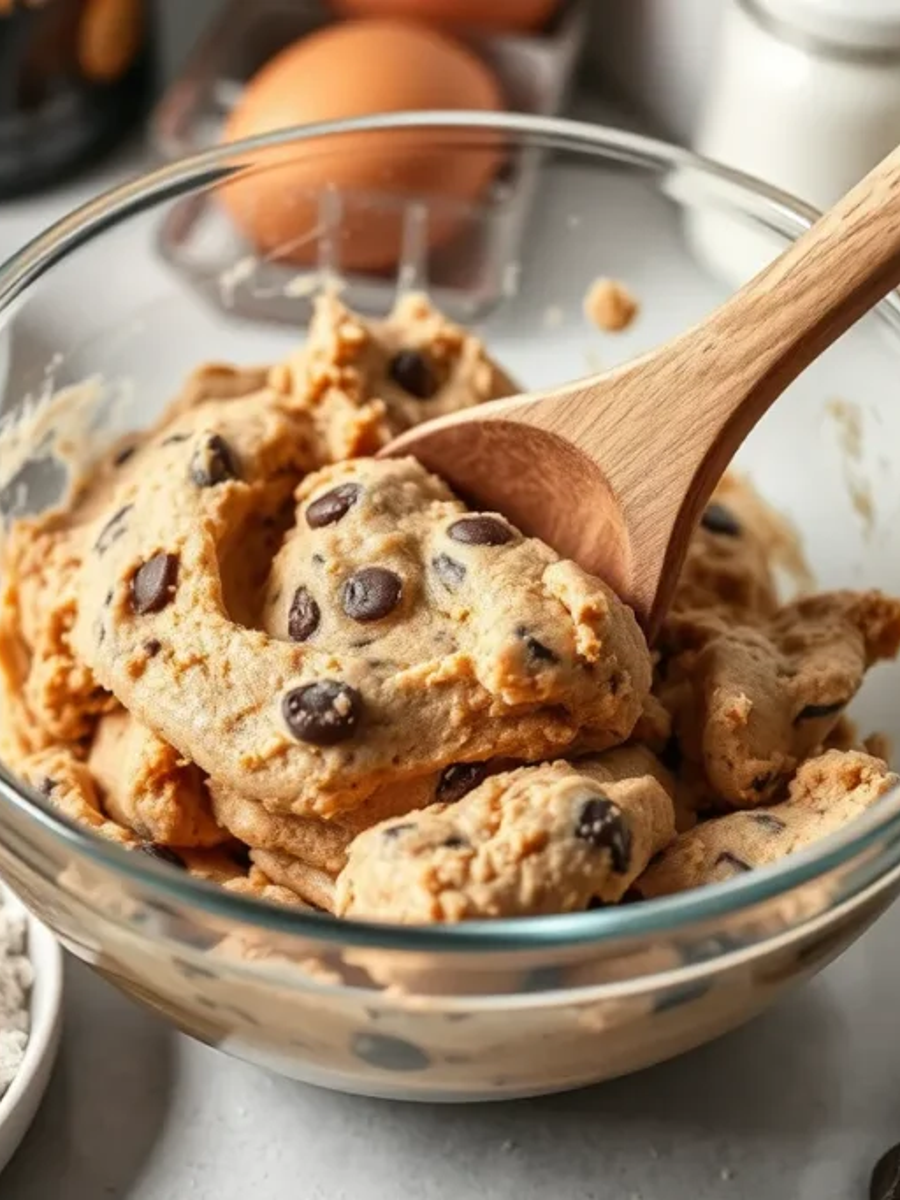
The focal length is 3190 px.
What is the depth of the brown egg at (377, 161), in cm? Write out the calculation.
Opposite edges: (228, 142), (491, 142)
Actual span: about 4.8 cm
Span in the image = 491 - 228 = 263 px
Distance from the camera = focal length * actual span / span in the image = 3190 * 4.8 / 263 = 58.2 cm
